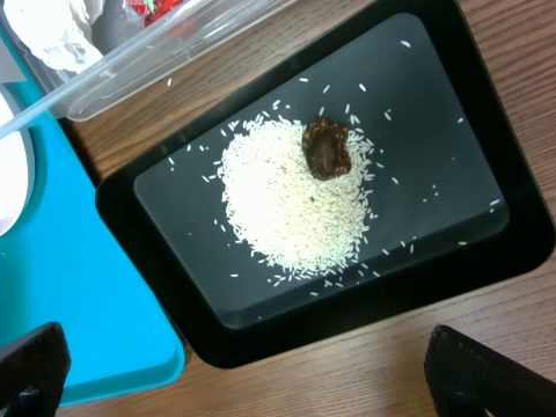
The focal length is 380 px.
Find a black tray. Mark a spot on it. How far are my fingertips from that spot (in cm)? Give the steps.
Where the fingertips would meet: at (243, 345), depth ≈ 9.5 cm
Black tray: at (243, 319), depth ≈ 34.2 cm
Ahead = object depth − fingertip depth = 34.2 − 9.5 = 24.7 cm
Right of the fingertips ≈ 0.0 cm
Down from the fingertips ≈ 6.7 cm
Total distance = √(ahead² + right² + down²) = √(24.7² + 0.0² + 6.7²) = 25.6 cm
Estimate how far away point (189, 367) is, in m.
0.382
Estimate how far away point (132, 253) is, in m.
0.302
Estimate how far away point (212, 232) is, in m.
0.317
